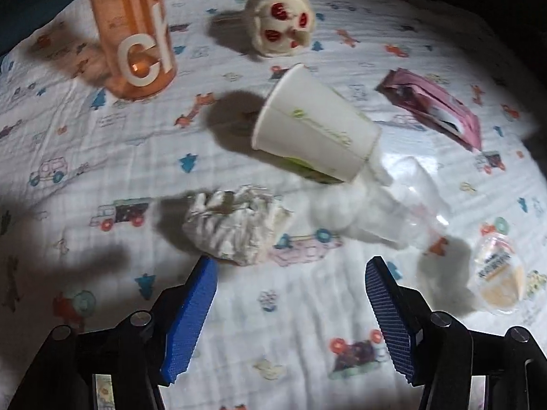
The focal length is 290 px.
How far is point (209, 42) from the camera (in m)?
0.328
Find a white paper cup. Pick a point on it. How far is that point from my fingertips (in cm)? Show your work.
Where the fingertips would meet: pixel (291, 263), depth ≈ 13.1 cm
White paper cup: pixel (306, 124), depth ≈ 20.3 cm
Forward = object depth - fingertip depth = 20.3 - 13.1 = 7.2 cm
Right of the fingertips ≈ 1.1 cm
Down from the fingertips ≈ -7.9 cm
Total distance = √(forward² + right² + down²) = √(7.2² + 1.1² + (-7.9)²) = 10.7 cm
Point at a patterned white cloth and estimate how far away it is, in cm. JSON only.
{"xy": [65, 203], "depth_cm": 19.9}
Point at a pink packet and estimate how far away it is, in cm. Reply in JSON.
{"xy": [432, 104], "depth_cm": 27.8}
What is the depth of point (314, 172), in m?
0.242
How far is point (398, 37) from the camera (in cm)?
39.2
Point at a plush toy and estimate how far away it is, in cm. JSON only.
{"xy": [280, 17], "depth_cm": 26.8}
